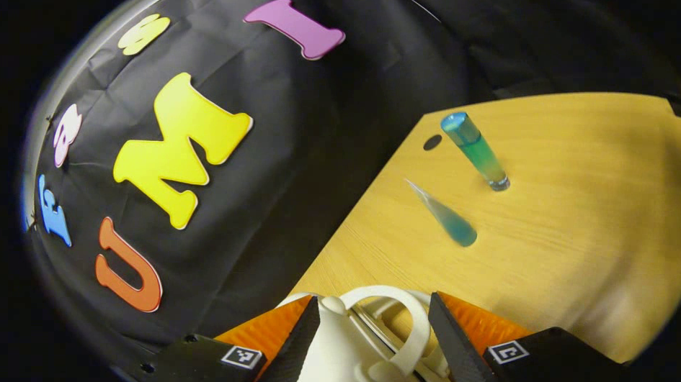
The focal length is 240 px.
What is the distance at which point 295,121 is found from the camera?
0.512 m

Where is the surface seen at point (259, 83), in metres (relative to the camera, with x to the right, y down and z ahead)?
(-0.205, -0.293, 0.476)

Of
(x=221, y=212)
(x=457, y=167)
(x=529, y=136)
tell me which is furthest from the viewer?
(x=221, y=212)

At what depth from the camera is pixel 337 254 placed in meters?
0.498

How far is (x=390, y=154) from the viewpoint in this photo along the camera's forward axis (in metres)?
0.597

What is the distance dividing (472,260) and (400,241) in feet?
0.494

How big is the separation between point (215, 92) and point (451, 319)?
2.023ft

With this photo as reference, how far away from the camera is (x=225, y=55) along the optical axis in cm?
43.9

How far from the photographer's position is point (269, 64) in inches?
18.65

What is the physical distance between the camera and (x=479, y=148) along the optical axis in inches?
8.23

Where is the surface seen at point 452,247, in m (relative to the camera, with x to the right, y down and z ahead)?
(0.151, 0.087, 0.277)

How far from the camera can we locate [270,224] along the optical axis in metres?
0.522

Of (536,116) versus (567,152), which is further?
(536,116)

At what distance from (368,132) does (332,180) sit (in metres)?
0.168

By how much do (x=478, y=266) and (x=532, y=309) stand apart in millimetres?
96

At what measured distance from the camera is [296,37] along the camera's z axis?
47.6 centimetres

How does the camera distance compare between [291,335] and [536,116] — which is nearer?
[291,335]

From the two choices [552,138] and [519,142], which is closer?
[552,138]

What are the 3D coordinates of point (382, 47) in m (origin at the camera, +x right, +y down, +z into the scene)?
(0.101, -0.480, 0.541)

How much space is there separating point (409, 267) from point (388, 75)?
0.565 metres

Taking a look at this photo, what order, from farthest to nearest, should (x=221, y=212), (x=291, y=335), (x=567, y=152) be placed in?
(x=221, y=212) > (x=567, y=152) > (x=291, y=335)

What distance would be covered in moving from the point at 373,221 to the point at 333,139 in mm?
243

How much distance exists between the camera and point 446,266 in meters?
0.262
